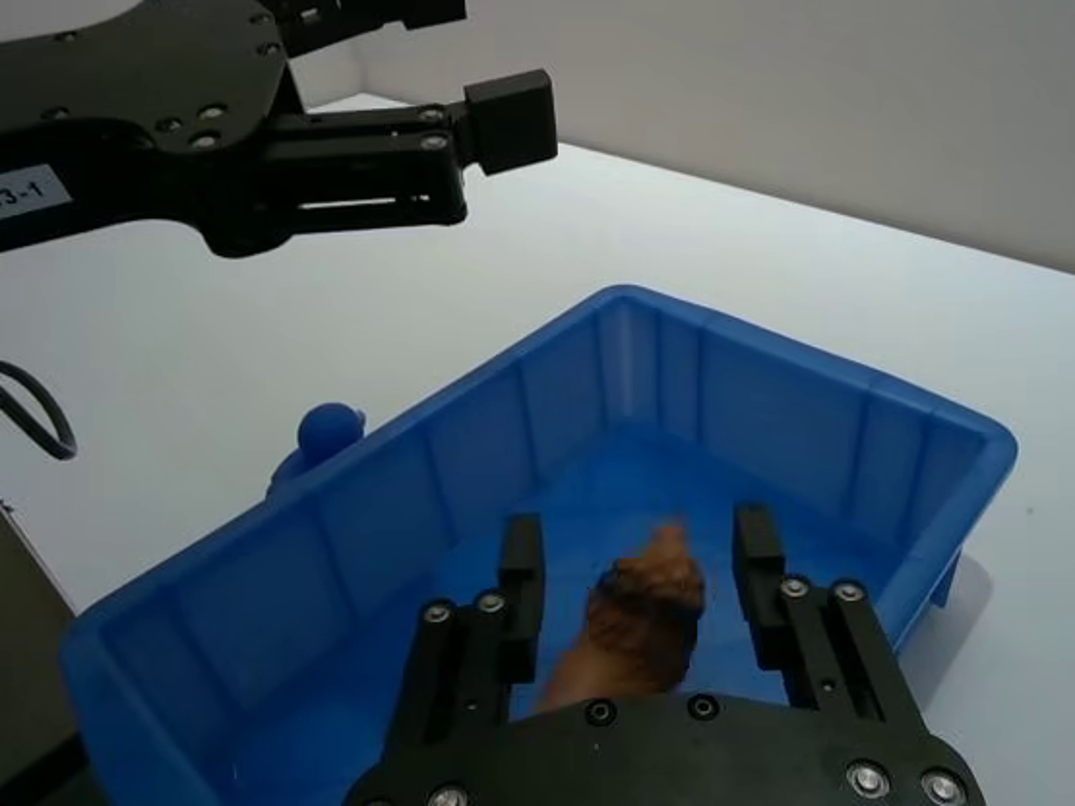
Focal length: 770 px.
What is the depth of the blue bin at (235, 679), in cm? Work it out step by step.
Physical size ≈ 28.6 cm
Edges: (65, 644), (994, 422)
Size in the image = √((994 − 65)² + (644 − 422)²) = 955 px
Depth = focal length × physical size / size in the image = 770 × 28.6 / 955 = 23.1 cm
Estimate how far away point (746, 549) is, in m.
0.16
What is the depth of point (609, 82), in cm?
63.2
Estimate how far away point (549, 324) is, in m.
0.32
